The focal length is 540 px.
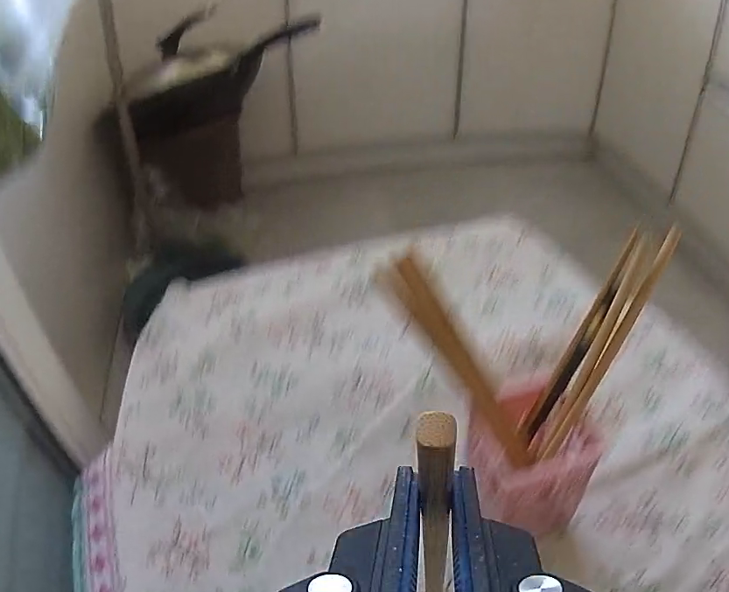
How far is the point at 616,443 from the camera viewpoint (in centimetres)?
41.7

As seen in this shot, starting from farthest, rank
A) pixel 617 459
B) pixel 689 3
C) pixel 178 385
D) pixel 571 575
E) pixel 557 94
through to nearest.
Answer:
pixel 557 94, pixel 689 3, pixel 178 385, pixel 617 459, pixel 571 575

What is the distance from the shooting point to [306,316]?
553 millimetres

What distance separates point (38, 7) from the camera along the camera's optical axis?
0.661 feet

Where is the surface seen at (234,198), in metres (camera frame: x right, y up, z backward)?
(-0.275, 0.207, -1.101)

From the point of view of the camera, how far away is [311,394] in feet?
1.567

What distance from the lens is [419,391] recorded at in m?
0.473

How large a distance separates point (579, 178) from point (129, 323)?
3.742 ft

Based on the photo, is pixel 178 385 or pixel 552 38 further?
pixel 552 38

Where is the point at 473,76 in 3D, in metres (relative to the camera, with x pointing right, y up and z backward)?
(0.251, 0.544, -1.230)

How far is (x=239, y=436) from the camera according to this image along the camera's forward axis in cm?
44.8

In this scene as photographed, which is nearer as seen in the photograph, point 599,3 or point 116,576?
point 116,576

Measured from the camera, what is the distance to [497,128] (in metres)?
1.338

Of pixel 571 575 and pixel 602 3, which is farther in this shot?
pixel 602 3

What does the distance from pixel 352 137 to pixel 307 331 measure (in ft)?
2.843

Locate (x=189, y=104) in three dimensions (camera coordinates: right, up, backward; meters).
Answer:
(-0.310, 0.335, -0.868)

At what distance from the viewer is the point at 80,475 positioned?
46.2cm

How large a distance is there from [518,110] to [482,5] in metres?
0.310

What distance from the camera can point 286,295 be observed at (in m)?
0.580

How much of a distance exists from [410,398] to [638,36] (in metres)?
1.115

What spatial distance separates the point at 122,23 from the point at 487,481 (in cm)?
115.2

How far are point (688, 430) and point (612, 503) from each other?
0.114 metres

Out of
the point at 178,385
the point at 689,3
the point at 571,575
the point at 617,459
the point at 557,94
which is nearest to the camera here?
the point at 571,575
